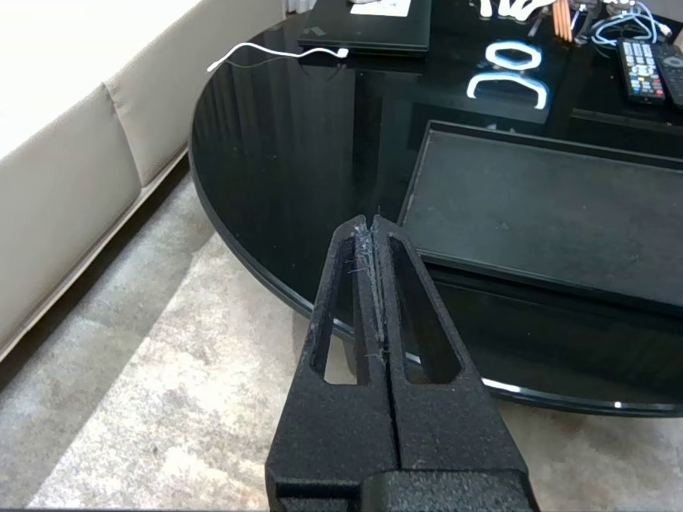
What's the depth of the surface at [208, 199] in this frame? 569mm
Which one is closer up, the tray at [583, 214] or the surface at [53, 230]? the tray at [583, 214]
For this image, determine the depth of the surface at [80, 310]. 998mm
Depth reading at the surface at [135, 38]? 952mm
